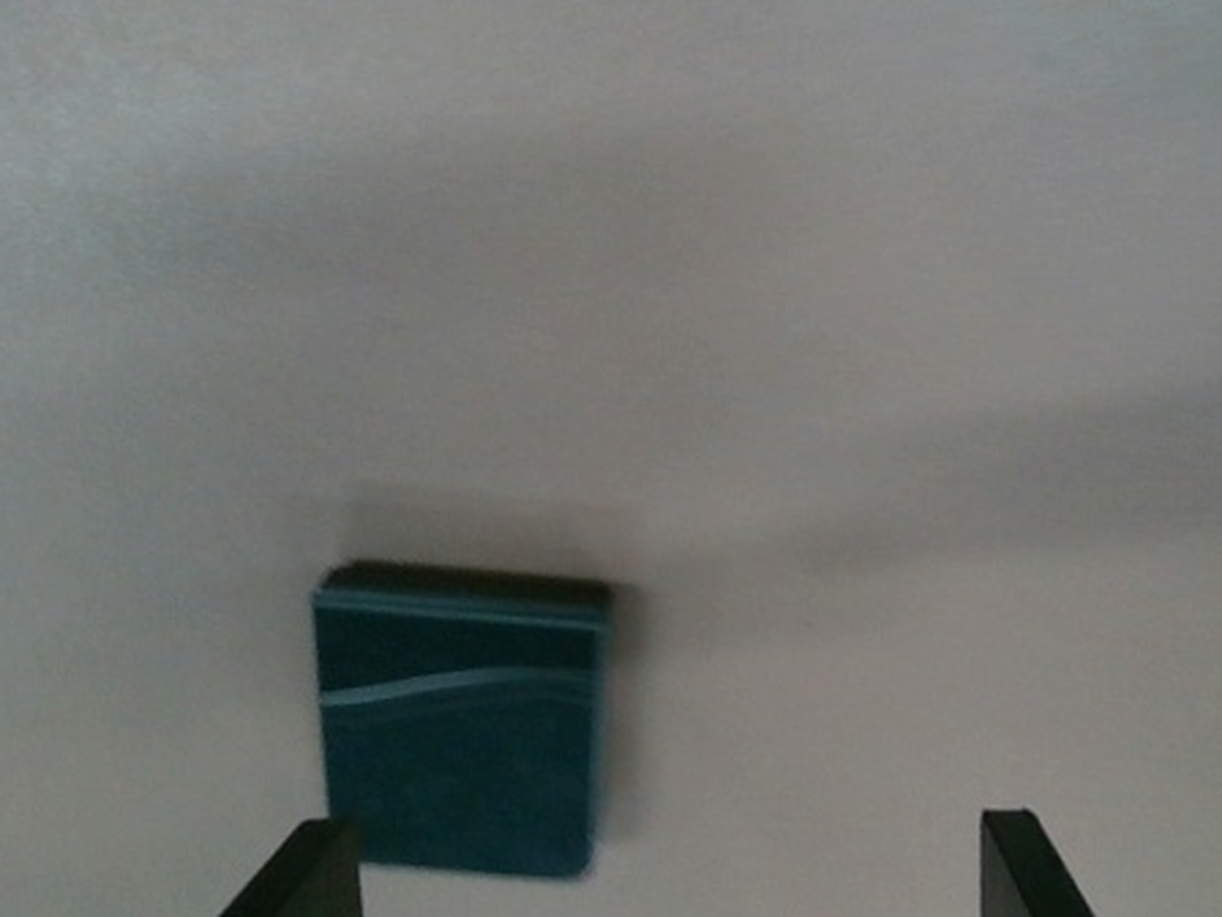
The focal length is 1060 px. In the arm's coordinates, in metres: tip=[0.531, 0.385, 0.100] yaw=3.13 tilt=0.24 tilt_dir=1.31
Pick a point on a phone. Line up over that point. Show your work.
Phone: pixel (465, 721)
Spot straight below the gripper: (716, 550)
Offset right in the picture ≈ -0.062 m
Offset up in the picture ≈ -0.040 m
Picture right, in the arm's axes = (cos(yaw), sin(yaw)) = (cos(3.13), sin(3.13)) = (-1.000, 0.012)
Picture up, in the arm's axes = (-sin(yaw), cos(yaw)) = (-0.012, -1.000)
Move = offset right · picture right + offset up · picture up = -0.062 · (-1.000, 0.012) + (-0.040) · (-0.012, -1.000) = (0.062, 0.039) m
Goal = tip + move = (0.531, 0.385) + (0.062, 0.039) = (0.593, 0.424) m
Length of the move = √(0.062² + 0.039²) = 0.073 m
Already lined up (within 0.02 m)? 0.073 ≥ 0.02, so no
